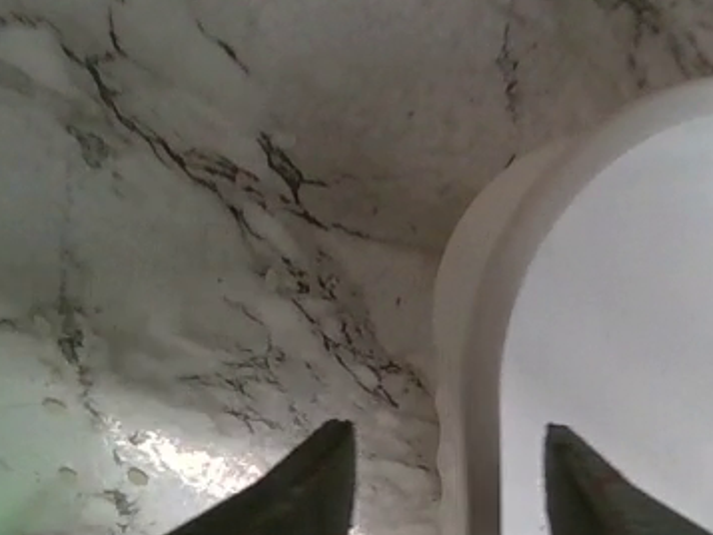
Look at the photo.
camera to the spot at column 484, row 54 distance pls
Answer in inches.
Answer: 7.1 inches
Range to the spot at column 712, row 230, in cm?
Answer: 19.6 centimeters
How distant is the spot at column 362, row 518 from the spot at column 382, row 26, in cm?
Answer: 11.7 centimeters
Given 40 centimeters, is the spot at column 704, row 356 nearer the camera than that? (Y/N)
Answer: Y
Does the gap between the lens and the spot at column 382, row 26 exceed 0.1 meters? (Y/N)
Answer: Y
